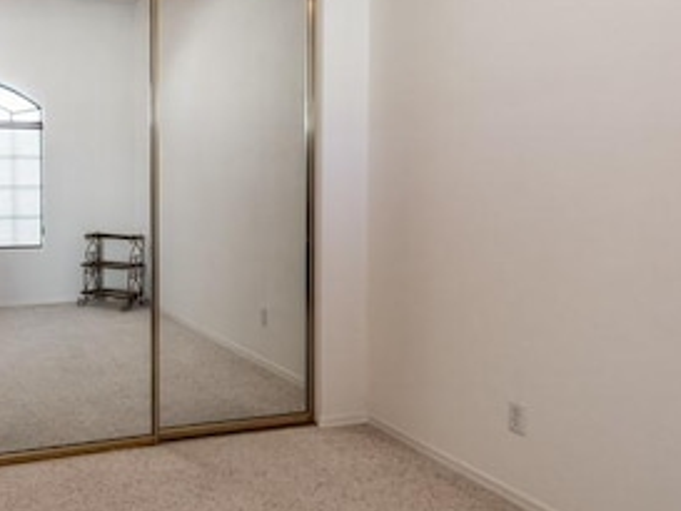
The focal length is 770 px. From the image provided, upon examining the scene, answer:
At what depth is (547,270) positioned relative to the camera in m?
2.98

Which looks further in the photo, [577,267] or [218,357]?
[218,357]

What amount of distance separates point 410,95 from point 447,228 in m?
0.63

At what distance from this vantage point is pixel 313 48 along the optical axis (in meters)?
3.73

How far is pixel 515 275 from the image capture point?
3105 mm

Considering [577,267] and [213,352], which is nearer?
[577,267]

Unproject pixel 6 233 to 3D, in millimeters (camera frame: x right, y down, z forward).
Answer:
(-1448, -94, 3126)

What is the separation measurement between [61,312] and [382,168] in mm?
1654

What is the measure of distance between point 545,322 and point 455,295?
18.4 inches

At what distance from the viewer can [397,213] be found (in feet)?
12.1

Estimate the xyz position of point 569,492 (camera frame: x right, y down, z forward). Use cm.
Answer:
(76, 81, 295)

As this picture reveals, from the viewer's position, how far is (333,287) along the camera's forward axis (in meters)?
3.83

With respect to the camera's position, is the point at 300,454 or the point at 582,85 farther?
the point at 300,454

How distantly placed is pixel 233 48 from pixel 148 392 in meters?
1.68

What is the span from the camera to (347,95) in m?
3.78

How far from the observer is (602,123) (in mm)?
2748

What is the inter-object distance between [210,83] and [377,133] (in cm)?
84

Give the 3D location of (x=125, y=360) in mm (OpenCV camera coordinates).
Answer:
(-993, 485, 3457)

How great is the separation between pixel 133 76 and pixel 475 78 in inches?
57.6

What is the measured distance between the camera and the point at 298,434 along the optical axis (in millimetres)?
3720

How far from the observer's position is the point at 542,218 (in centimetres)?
298
